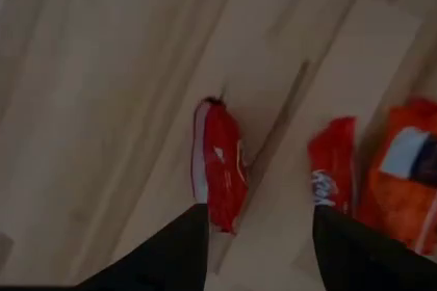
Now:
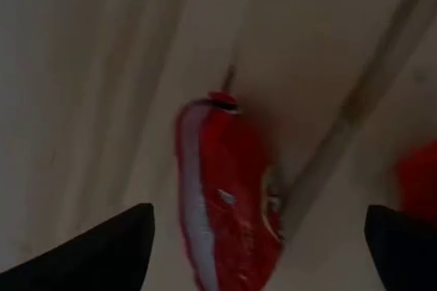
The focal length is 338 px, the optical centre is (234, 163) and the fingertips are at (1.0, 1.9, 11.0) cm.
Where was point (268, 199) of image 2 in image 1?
[240, 157]
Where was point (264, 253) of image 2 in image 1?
[237, 191]
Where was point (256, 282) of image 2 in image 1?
[233, 210]
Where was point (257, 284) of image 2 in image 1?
[234, 212]
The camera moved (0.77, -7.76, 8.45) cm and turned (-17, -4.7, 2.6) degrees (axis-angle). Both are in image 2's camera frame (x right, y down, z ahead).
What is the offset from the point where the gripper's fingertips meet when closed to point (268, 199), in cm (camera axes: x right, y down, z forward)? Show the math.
In image 1: (240, 157)
Lens distortion: small
Without the rotation = (240, 157) rotated by (17, 4.7, -2.6) degrees = (266, 52)
Disparity in y = 52 - 199 = -147 px
Pixels from centre = 52 - 163 = -111 px
Depth = (focal length * move down - pixels from centre * move ahead) / disparity = (338 * (-7.76) - (-111) * 8.45) / (-147) = (-2622.88 - (-937.95)) / (-147) = -1684.93 / (-147) = 11.5 cm
Right of the camera = (x - centre x) * depth / focal length = (268 - 234) * 11.5 / 338 = 1.2 cm
Down from the camera = (y - centre y) * depth / focal length = (199 - 163) * 11.5 / 338 = 1.2 cm
From the fingertips = (right, down, depth) - fingertips = (1.2, 1.2, 11.5) - (1.0, 1.9, 11.0) = (0.2, -0.7, 0.5) cm
Would the fingertips close on that exact spot? maybe
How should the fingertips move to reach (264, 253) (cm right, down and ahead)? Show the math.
In image 1: (237, 191)
Lens distortion: small
Without the rotation = (237, 191) rotated by (17, 4.7, -2.6) degrees = (264, 89)
Disparity in y = 89 - 253 = -164 px
Pixels from centre = 89 - 163 = -74 px
Depth = (focal length * move down - pixels from centre * move ahead) / disparity = (338 * (-7.76) - (-74) * 8.45) / (-164) = (-2622.88 - (-625.3)) / (-164) = -1997.58 / (-164) = 12.2 cm
Right of the camera = (x - centre x) * depth / focal length = (264 - 234) * 12.2 / 338 = 1.1 cm
Down from the camera = (y - centre y) * depth / focal length = (253 - 163) * 12.2 / 338 = 3.2 cm
From the fingertips = (right, down, depth) - fingertips = (1.1, 3.2, 12.2) - (1.0, 1.9, 11.0) = (0.1, 1.3, 1.2) cm
Would the fingertips close on that exact spot? maybe
